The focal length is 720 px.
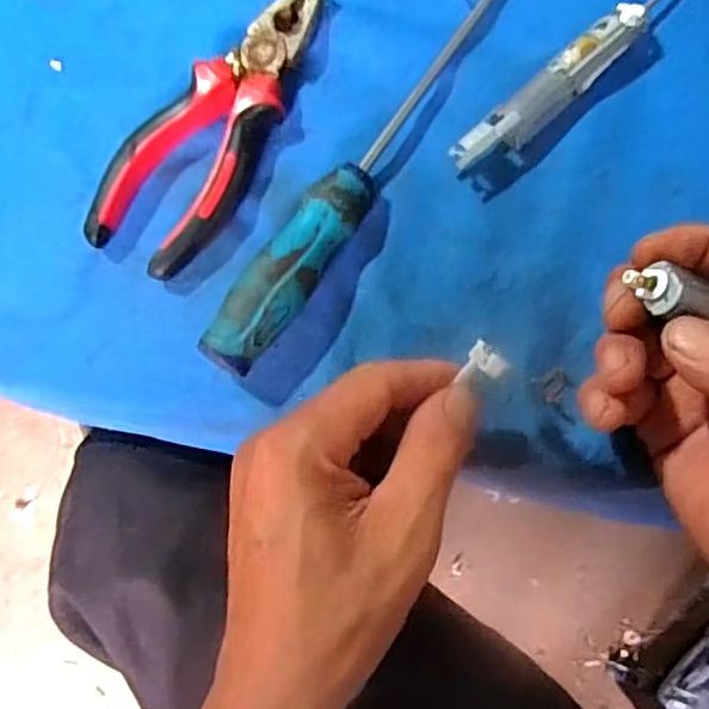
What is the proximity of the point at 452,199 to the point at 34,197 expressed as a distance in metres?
0.205

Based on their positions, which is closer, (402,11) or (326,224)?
(326,224)

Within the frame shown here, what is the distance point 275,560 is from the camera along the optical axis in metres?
0.231

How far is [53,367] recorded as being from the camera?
0.354 meters

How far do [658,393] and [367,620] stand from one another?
0.151m

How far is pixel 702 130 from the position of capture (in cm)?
32.5

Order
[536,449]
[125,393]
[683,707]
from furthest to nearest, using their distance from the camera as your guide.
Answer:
[683,707] → [125,393] → [536,449]

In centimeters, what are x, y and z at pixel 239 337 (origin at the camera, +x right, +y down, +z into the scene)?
(-4.9, -0.7, 31.1)

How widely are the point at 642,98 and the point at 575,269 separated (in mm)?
88

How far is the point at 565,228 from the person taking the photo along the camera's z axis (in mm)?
327

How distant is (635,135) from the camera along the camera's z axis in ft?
1.079

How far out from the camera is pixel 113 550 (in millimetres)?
346

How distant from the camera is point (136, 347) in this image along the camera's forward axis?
0.349m

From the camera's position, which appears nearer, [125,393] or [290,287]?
[290,287]

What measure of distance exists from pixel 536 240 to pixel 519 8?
0.386ft

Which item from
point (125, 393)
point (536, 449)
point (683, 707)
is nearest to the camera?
point (536, 449)

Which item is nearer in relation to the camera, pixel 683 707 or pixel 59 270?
pixel 59 270

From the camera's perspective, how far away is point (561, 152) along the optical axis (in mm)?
335

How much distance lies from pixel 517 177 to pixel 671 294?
0.111 metres

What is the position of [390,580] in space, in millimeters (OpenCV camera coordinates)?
(12, 74, 234)

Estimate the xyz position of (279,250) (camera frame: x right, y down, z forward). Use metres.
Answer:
(-0.032, -0.045, 0.319)

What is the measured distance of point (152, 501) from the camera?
1.138ft

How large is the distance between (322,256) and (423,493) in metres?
0.124
